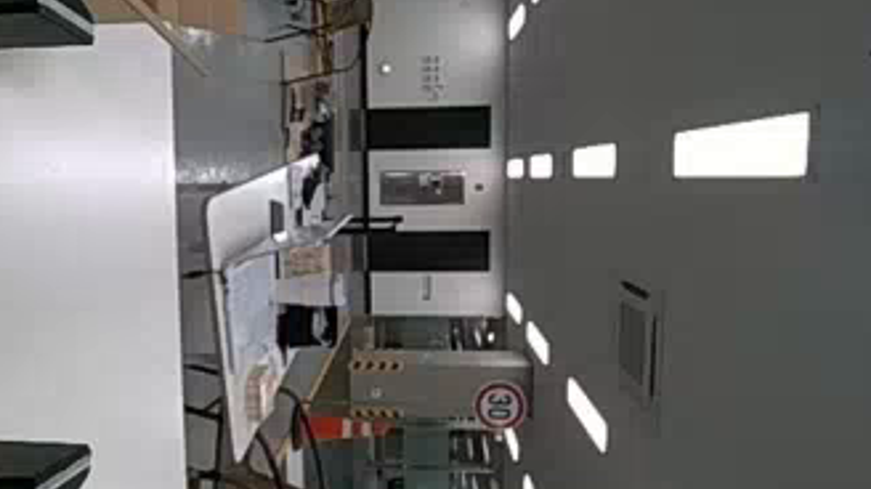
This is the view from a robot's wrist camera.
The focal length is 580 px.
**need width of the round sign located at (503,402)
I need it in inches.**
I'd say 16.6 in.

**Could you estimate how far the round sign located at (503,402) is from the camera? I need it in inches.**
197.7 in.

